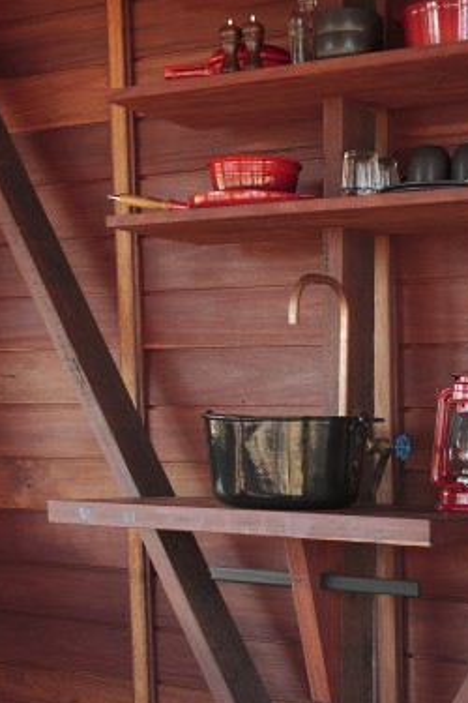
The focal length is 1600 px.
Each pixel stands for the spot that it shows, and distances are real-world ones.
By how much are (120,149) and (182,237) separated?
411 mm

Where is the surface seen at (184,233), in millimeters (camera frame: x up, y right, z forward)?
(250, -105, 3403)

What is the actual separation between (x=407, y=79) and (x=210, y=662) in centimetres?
126

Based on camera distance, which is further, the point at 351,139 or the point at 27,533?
the point at 27,533

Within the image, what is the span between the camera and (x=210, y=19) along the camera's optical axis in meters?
3.67

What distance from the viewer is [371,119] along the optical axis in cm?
333

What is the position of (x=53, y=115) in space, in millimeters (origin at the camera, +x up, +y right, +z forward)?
(580, -444, 3961)

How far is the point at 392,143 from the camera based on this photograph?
337 centimetres

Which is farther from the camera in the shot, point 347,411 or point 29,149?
point 29,149

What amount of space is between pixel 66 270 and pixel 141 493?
61 cm

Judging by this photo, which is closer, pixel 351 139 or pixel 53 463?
pixel 351 139

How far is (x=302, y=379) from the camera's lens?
354 cm

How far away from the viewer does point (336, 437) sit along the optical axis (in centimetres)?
296

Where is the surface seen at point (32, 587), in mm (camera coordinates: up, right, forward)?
(-599, -511, 4069)

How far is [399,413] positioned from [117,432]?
25.4 inches

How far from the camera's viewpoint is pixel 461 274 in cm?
331

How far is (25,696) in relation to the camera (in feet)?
13.4

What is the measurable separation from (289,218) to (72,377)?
2.51ft

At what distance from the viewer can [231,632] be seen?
3.46 meters

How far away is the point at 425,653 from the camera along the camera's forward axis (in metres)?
3.36

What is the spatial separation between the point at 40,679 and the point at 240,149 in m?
1.45
